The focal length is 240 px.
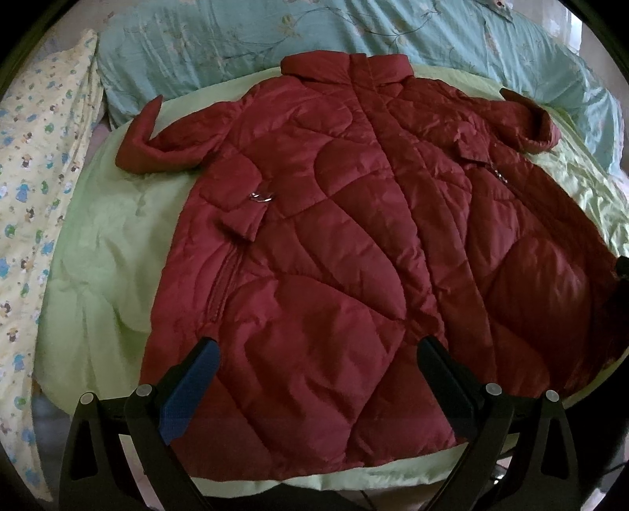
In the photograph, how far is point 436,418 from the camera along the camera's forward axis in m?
0.141

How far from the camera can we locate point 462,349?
6.48 inches

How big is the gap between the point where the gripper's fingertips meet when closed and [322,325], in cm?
5.0

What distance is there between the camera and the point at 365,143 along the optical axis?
288mm

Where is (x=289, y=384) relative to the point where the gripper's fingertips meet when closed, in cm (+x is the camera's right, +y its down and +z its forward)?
(-1.8, 4.9, 2.5)

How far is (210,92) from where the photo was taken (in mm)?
462

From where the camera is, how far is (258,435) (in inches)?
5.56

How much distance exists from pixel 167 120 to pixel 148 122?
0.390 ft

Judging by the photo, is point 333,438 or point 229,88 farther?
point 229,88

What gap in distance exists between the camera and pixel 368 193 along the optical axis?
243 mm

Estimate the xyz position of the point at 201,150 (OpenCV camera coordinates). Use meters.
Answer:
(-0.167, -0.164, 0.307)

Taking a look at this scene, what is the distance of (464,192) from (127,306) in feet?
1.377

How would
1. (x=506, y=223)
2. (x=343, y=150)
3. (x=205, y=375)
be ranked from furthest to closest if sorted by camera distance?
(x=343, y=150)
(x=506, y=223)
(x=205, y=375)

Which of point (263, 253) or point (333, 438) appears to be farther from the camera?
point (263, 253)

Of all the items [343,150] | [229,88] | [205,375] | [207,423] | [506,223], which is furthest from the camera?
[229,88]

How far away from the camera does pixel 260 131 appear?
1.032 ft

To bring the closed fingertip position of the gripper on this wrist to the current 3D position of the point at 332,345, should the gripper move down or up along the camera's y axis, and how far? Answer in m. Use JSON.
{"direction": "down", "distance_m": 0.025}

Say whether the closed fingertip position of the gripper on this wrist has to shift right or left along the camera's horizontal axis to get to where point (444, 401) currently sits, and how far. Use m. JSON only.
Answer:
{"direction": "right", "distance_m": 0.050}

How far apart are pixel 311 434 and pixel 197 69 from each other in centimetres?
70.9

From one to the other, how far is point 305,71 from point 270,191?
1.046 feet

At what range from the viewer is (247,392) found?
0.155 m

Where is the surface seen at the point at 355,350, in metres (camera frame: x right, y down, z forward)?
(0.029, 0.063, 0.168)

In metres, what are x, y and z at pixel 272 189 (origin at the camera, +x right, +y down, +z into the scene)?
(-0.048, -0.082, 0.263)

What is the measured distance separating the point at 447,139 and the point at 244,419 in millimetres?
398

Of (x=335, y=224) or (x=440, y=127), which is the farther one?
(x=440, y=127)

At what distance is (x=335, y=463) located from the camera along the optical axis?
142 millimetres

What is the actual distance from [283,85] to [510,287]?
460 mm
